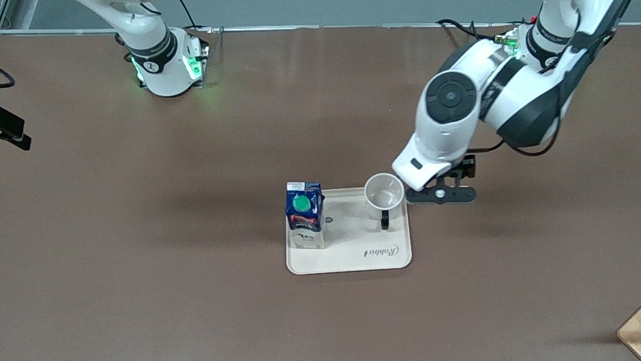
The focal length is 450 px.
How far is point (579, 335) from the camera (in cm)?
103.3
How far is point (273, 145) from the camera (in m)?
1.222
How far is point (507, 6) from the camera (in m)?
2.423
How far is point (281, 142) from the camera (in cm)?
122.5
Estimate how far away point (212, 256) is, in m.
1.116
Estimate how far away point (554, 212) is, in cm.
113.8
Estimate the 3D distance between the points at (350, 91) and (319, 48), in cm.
18.4
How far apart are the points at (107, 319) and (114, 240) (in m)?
0.199
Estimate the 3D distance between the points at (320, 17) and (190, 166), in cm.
155.3
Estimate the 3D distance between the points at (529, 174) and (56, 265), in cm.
122.5
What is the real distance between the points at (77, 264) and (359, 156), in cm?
76.1
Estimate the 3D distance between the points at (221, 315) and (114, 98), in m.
0.716
